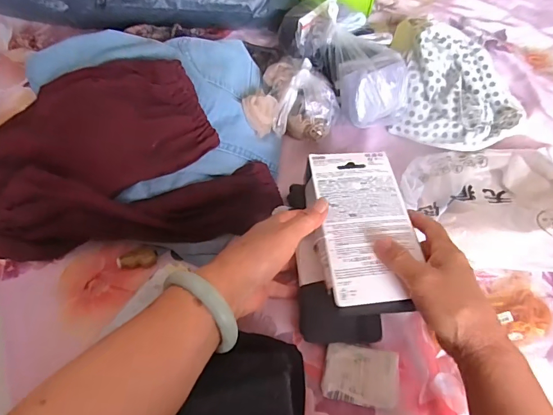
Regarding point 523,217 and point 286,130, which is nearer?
point 523,217

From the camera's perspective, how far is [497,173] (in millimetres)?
530

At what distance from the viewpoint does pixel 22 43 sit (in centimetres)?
59.6

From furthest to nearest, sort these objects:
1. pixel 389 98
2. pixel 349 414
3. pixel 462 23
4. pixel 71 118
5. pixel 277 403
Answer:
pixel 462 23, pixel 389 98, pixel 71 118, pixel 349 414, pixel 277 403

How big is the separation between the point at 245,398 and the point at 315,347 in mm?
144

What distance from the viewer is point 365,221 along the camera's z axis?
41.6 cm

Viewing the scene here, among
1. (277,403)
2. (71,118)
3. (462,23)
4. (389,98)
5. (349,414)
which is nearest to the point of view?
(277,403)

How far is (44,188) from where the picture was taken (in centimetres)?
42.6

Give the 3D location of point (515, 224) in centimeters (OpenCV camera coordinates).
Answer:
(26.7, 1.9, 46.1)

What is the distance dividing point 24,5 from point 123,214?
1.170 feet

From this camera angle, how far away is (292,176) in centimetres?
54.5

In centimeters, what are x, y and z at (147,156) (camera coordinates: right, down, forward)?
(-14.5, -5.8, 45.9)

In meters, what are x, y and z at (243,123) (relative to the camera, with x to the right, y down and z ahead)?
(-0.041, -0.102, 0.502)

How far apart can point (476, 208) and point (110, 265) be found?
430 millimetres

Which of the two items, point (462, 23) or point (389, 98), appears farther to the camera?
point (462, 23)

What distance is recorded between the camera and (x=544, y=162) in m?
0.518

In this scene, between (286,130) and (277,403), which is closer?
(277,403)

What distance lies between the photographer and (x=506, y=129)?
55.7 cm

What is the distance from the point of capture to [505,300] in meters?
0.466

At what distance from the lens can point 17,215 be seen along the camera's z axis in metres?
0.424

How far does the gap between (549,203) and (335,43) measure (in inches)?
12.73

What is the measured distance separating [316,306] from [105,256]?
24.2 cm

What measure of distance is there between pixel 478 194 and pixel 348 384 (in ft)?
0.931
